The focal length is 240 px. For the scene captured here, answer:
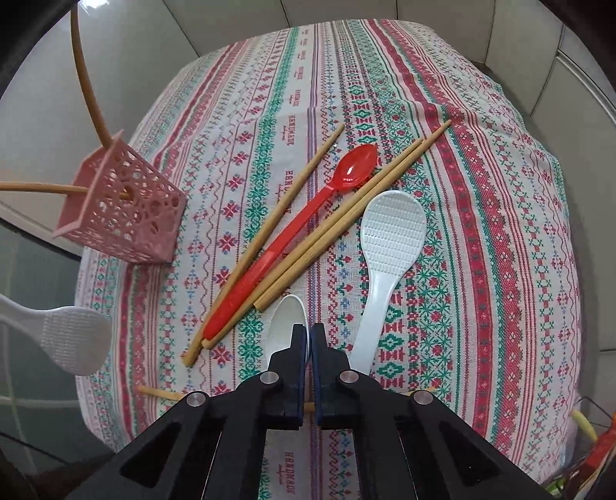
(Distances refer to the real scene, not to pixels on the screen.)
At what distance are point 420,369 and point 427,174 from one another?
0.143m

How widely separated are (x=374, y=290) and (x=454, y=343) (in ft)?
0.218

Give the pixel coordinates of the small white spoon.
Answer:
[287, 327]

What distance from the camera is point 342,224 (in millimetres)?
157

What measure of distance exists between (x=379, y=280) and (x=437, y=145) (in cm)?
13.6

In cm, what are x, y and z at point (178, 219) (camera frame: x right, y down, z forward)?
(-12.1, -4.8, 19.3)

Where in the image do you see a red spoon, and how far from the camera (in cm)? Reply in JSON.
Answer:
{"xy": [303, 215], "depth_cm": 15.9}

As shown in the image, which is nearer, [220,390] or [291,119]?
[220,390]

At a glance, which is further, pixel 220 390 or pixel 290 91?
pixel 290 91

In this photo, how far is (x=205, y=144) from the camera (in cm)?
21.8

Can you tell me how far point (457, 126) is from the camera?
0.166 metres

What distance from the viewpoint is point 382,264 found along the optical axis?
14.9cm

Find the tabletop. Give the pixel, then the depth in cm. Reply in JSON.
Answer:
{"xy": [500, 192], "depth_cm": 14.2}

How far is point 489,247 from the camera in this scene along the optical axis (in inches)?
5.40

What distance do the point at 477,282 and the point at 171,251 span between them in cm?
24.7

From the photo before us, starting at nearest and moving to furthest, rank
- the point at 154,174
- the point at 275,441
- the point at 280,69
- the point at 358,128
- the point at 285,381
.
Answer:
the point at 285,381
the point at 275,441
the point at 154,174
the point at 358,128
the point at 280,69

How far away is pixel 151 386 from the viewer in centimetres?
16.1

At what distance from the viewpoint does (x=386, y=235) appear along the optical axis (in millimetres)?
154

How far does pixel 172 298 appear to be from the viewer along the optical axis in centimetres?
17.8

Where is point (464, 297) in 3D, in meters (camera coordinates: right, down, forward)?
(0.104, 0.019, 0.134)
